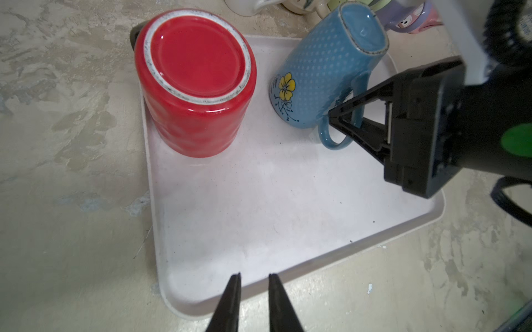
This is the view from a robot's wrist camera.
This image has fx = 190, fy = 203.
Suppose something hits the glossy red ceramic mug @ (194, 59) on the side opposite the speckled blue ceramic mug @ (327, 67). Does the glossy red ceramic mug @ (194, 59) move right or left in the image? right
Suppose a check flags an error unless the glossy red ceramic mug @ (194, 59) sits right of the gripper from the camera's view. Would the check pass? no
